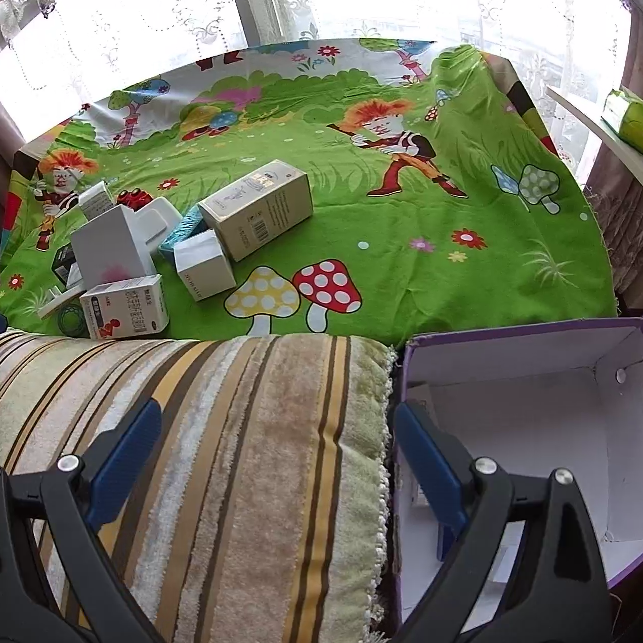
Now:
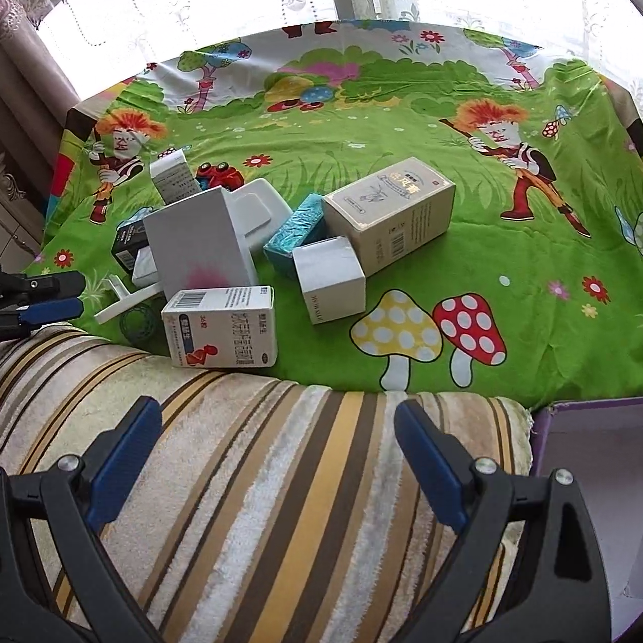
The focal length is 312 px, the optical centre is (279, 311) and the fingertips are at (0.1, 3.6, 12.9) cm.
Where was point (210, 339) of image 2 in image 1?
[114, 314]
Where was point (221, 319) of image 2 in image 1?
[120, 298]
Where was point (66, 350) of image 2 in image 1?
[7, 348]
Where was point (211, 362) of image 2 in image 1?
[116, 333]
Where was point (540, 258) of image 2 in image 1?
[403, 222]
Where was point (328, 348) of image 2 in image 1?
[207, 317]
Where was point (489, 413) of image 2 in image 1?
[326, 341]
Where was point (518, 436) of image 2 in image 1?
[359, 359]
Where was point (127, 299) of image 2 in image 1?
[58, 298]
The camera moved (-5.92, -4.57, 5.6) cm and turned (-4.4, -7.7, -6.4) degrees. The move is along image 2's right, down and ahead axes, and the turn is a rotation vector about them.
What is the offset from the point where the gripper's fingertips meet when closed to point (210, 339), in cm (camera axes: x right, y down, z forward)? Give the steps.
Same point in image 1: (114, 314)
Lens distortion: large, but it has little effect on this depth
Without the rotation = (114, 314) rotated by (4.4, 7.7, 6.4) degrees = (166, 275)
Parallax in y = 275 - 339 = -64 px
Pixels from centre = 275 - 311 = -36 px
Depth = (focal length * move down - pixels from centre * move ahead) / parallax = (312 * (-4.57) - (-36) * 5.6) / (-64) = (-1425.84 - (-201.6)) / (-64) = -1224.24 / (-64) = 19.1 cm
Right of the camera = (x - centre x) * depth / focal length = (210 - 279) * 19.1 / 312 = -4.2 cm
Down from the camera = (y - centre y) * depth / focal length = (339 - 311) * 19.1 / 312 = 1.7 cm
Offset = (right, down, depth) - fingertips = (-4.2, 1.7, 19.1) - (0.1, 3.6, 12.9) = (-4.3, -1.9, 6.2) cm
Would closing now pinch that exact spot? no
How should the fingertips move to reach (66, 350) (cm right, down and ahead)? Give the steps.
Same point in image 1: (7, 348)
Lens distortion: too large to triangulate
Depth ≈ 20.1 cm
Right of the camera ≈ -16.6 cm
Down from the camera ≈ 3.0 cm
Offset = (right, down, depth) - fingertips = (-16.6, 3.0, 20.1) - (0.1, 3.6, 12.9) = (-16.7, -0.6, 7.2) cm
Would closing now pinch that exact spot? no
